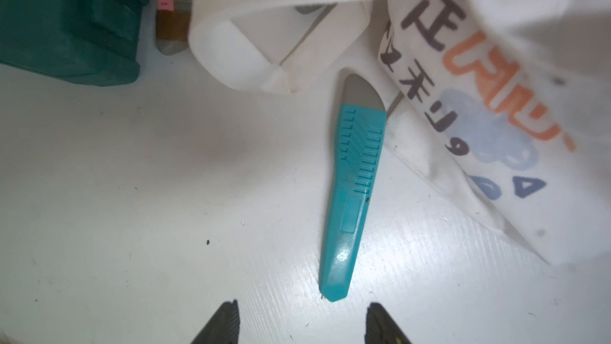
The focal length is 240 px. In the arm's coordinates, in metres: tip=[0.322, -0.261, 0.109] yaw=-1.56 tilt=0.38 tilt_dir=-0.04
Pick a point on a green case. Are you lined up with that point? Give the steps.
Green case: pixel (53, 22)
Spot straight below the gripper: (300, 237)
Gap right in the picture: about -0.124 m
Gap up in the picture: about 0.122 m
Picture right, in the arm's axes = (cos(yaw), sin(yaw)) = (cos(-1.56), sin(-1.56)) = (0.011, -1.000)
Picture up, in the arm's axes = (-sin(yaw), cos(yaw)) = (1.000, 0.011)
Move = gap right * picture right + gap up * picture up = -0.124 * (0.011, -1.000) + 0.122 * (1.000, 0.011) = (0.121, 0.125) m
New position = tip + move = (0.322, -0.261) + (0.121, 0.125) = (0.443, -0.136) m
Length of the move = sqrt(0.121^2 + 0.125^2) = 0.174 m
Lined up (within 0.02 m)? 0.174 >= 0.02, so no
